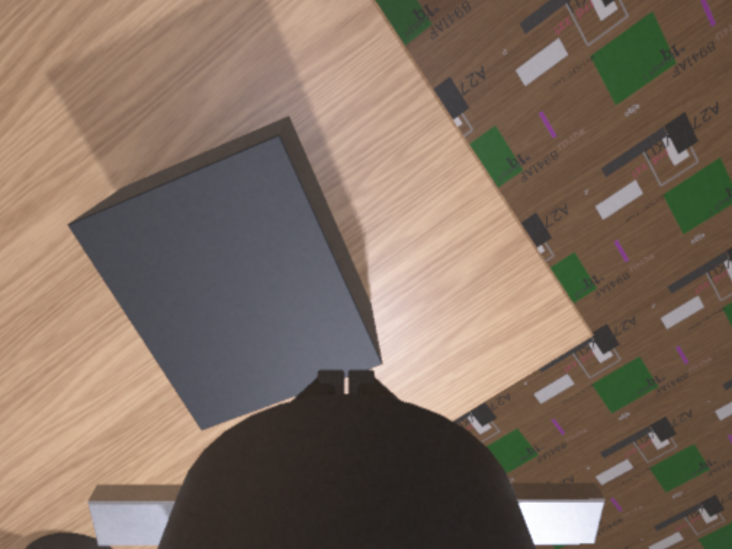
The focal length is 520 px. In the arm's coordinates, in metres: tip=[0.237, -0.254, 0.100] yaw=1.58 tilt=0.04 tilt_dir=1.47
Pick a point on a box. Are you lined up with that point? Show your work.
Box: at (234, 275)
Going straight down, the gripper lands at: (334, 218)
Error right in the image ≈ -0.055 m
Error up in the image ≈ -0.006 m
Image right, in the arm's axes = (cos(yaw), sin(yaw)) = (cos(1.58), sin(1.58)) = (-0.009, 1.000)
Image up, in the arm's axes = (-sin(yaw), cos(yaw)) = (-1.000, -0.009)
Move = error right × image right + error up × image up = -0.055 × (-0.009, 1.000) + (-0.006) × (-1.000, -0.009) = (0.006, -0.055) m
Goal = tip + move = (0.237, -0.254) + (0.006, -0.055) = (0.243, -0.309) m
Distance to move = √(0.006² + (-0.055)²) = 0.055 m
Lined up (within 0.02 m)? 0.055 ≥ 0.02, so no
